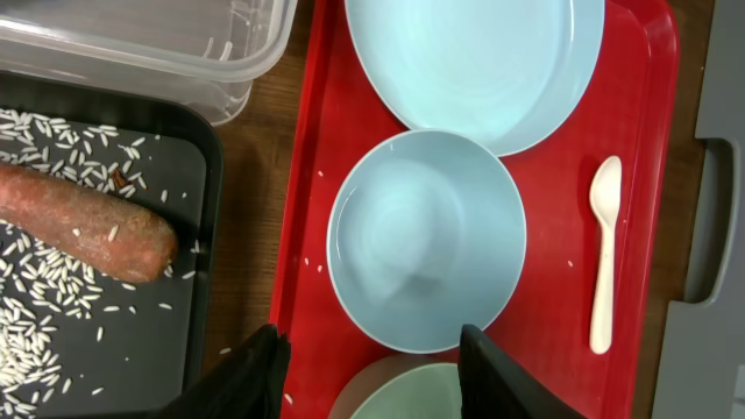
Which way should the end effector shift to line up with the black tray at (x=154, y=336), left or right?
Options: left | right
left
How far must you still advance to be level with the black tray?
Options: 54 millimeters | 79 millimeters | 37 millimeters
79 millimeters
